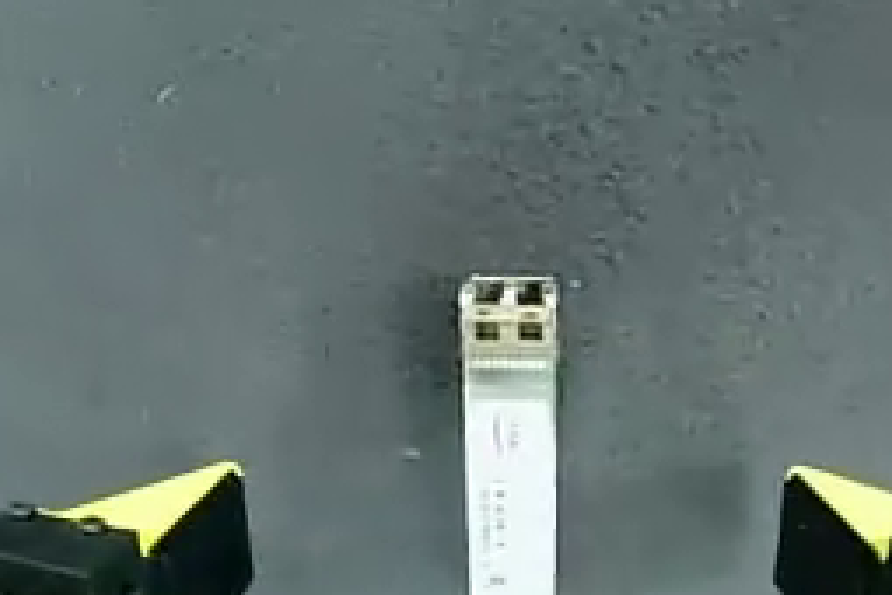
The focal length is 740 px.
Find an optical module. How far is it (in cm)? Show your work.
Location: (508, 449)
Edges: (466, 444), (557, 444)
Apparent span = 557 - 466 = 91 px
True span ≈ 1.3 cm
Depth = focal length * true span / apparent span = 740 * 1.3 / 91 = 10.6 cm
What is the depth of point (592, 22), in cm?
10.9
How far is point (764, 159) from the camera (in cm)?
10.8
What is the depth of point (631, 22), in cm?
10.9
